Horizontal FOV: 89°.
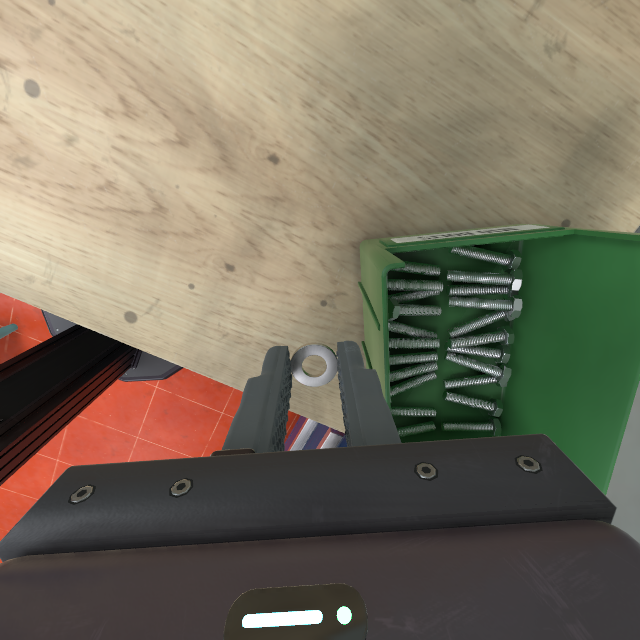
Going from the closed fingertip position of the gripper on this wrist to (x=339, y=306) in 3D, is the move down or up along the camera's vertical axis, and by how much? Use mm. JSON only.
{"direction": "up", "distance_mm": 33}

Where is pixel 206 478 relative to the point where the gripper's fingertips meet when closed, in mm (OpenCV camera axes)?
(-21, 13, -94)

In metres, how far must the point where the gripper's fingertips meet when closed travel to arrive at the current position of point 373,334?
0.079

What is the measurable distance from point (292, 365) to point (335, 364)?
0.070 feet

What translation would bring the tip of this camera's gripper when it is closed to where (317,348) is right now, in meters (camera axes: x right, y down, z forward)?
(0.002, -0.007, -0.005)

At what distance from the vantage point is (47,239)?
0.920 ft

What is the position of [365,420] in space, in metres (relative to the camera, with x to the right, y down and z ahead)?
(0.014, 0.031, 0.100)

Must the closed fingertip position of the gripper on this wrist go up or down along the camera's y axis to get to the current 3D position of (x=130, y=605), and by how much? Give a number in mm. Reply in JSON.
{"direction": "down", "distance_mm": 21}

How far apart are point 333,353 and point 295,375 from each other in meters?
0.023

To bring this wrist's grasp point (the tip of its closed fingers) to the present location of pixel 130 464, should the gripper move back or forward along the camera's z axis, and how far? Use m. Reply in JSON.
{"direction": "back", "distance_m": 0.089}

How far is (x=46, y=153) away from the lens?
0.842ft

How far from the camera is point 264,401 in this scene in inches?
4.50

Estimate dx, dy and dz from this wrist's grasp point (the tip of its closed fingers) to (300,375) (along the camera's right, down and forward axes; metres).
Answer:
(-0.007, 0.007, 0.000)

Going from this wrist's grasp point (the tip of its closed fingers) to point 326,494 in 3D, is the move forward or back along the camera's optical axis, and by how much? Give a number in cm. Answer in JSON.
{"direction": "back", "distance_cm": 10.0}

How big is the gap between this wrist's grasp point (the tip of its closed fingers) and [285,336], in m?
0.155

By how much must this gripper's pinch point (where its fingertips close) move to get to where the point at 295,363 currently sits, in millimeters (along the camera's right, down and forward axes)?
(-9, 1, -3)

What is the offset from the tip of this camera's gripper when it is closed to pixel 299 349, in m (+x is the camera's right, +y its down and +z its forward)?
(-0.007, -0.006, -0.005)

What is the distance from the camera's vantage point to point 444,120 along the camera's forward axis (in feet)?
0.819

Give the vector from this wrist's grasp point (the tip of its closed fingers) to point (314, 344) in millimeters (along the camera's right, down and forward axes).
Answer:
(0, -9, -6)

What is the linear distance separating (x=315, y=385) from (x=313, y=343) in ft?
0.076
